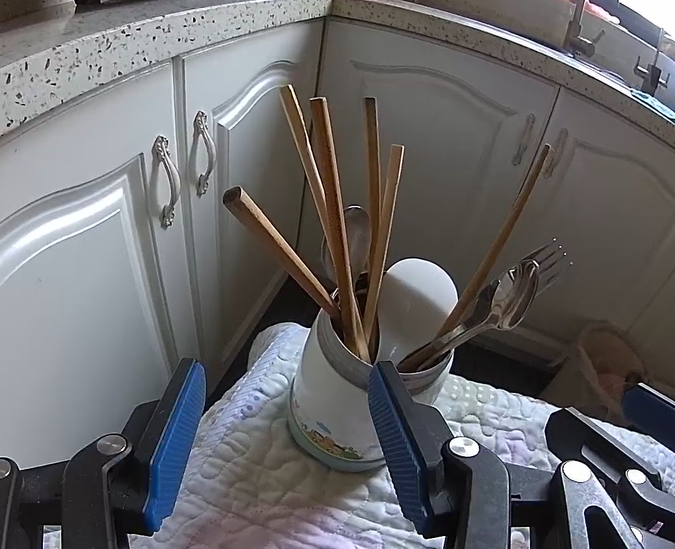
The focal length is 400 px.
From the camera's point of view, is pixel (277, 139) or pixel (462, 320) farther away?
Answer:
Pixel (277, 139)
Find the real distance, not the image one, between pixel (1, 340) and pixel (618, 303).
Answer:
About 1.124 m
From where this photo was taken, how far away is pixel (233, 125)?
Answer:
About 0.488 m
Checking: how far is pixel (1, 340) from my camera right now?
Answer:
About 0.224 m
Which has the larger distance to the camera, pixel (53, 420) or pixel (618, 303)?
Answer:
Pixel (618, 303)
Find the distance between pixel (351, 99) and the camera.
Answer:
About 0.750 m
